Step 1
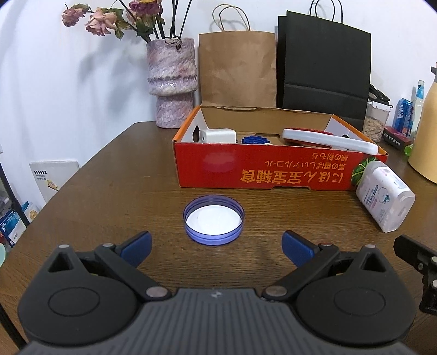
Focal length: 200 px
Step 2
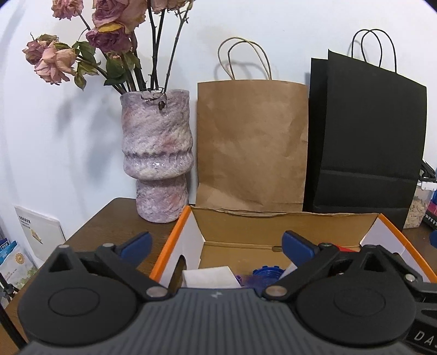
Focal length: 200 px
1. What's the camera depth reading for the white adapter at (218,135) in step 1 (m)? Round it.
0.32 meters.
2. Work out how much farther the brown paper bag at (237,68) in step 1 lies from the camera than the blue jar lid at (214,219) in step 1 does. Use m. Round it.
0.23 meters.
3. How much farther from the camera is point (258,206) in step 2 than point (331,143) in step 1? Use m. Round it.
0.07 meters.
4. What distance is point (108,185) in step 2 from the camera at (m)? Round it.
0.49 meters.
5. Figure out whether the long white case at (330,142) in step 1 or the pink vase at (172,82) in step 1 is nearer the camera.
The long white case.
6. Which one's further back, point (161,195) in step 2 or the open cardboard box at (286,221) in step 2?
Point (161,195) in step 2.
